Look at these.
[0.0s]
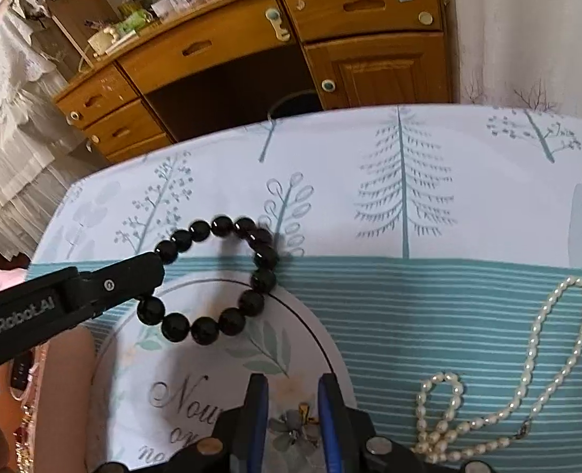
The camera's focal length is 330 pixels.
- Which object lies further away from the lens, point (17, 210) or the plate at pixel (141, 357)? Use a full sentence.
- Measured from the camera, the farther of point (17, 210) and the plate at pixel (141, 357) is point (17, 210).
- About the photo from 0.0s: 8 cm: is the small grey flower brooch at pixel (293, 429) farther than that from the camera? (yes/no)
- yes
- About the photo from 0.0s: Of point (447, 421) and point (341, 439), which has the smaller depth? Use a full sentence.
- Checking point (447, 421) against point (341, 439), the one with less depth is point (341, 439).
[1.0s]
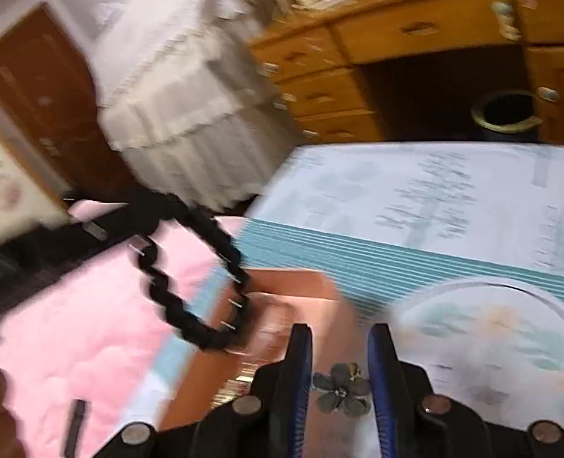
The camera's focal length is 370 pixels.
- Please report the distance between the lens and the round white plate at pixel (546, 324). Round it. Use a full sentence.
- The estimated depth of the round white plate at pixel (546, 324) from the camera is 19 cm.
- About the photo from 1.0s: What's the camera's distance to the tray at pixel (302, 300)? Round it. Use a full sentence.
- Looking through the camera, the tray at pixel (302, 300) is about 33 cm away.
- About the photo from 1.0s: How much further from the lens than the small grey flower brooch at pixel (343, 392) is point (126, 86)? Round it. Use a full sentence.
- The depth of point (126, 86) exceeds that of the small grey flower brooch at pixel (343, 392) by 163 cm.
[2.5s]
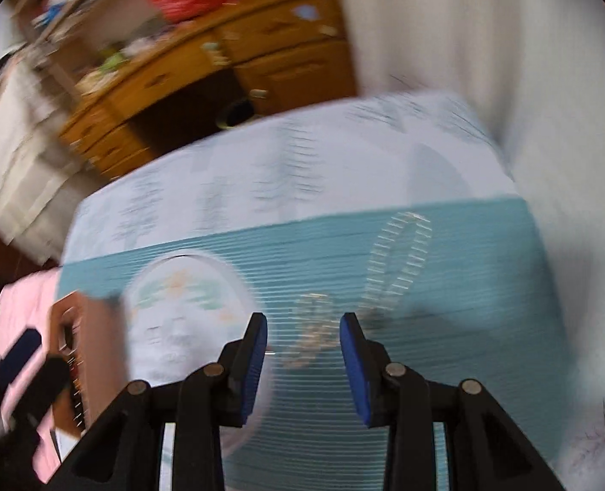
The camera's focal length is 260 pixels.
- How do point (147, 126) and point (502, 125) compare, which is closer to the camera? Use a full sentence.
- For point (147, 126) versus point (502, 125), closer to the camera is point (502, 125).
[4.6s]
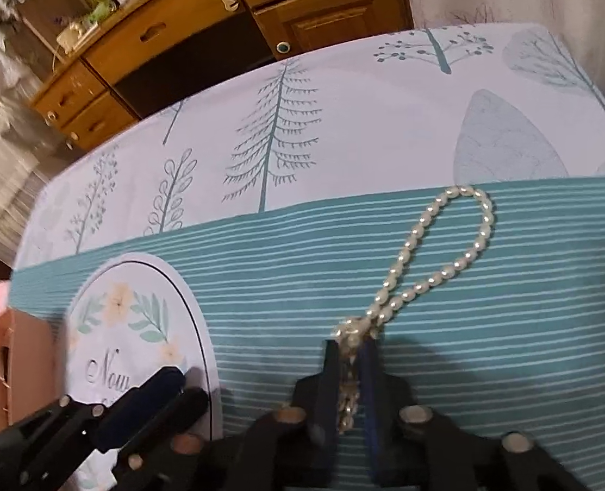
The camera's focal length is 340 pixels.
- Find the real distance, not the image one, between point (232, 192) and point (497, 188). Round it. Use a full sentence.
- The distance separating point (232, 192) and point (497, 188) is roughly 15 cm.
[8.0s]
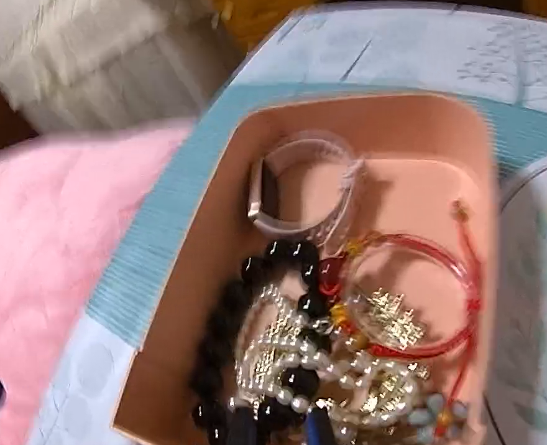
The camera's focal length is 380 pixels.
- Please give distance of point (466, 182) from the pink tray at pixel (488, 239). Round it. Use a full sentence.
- The pink tray at pixel (488, 239) lies at a distance from point (466, 182) of about 7 cm.
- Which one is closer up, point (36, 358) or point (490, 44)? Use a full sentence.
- From the camera's viewpoint, the closer of point (36, 358) and point (490, 44) is point (490, 44).
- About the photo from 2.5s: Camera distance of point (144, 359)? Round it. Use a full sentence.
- Point (144, 359) appears at a camera distance of 20 cm.
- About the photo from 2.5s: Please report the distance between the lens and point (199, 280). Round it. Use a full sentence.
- The camera sees point (199, 280) at a depth of 22 cm.
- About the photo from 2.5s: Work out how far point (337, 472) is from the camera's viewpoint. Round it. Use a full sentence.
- Point (337, 472) is at a depth of 13 cm.
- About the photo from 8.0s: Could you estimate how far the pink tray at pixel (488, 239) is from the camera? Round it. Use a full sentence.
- The pink tray at pixel (488, 239) has a depth from the camera of 11 cm.
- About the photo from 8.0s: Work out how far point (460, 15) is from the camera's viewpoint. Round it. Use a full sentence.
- Point (460, 15) lies at roughly 28 cm from the camera.
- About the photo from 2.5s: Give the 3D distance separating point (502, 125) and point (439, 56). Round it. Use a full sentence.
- Point (502, 125) and point (439, 56) sit about 16 cm from each other.
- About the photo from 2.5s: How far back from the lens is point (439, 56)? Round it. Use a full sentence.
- Point (439, 56) is at a depth of 27 cm.
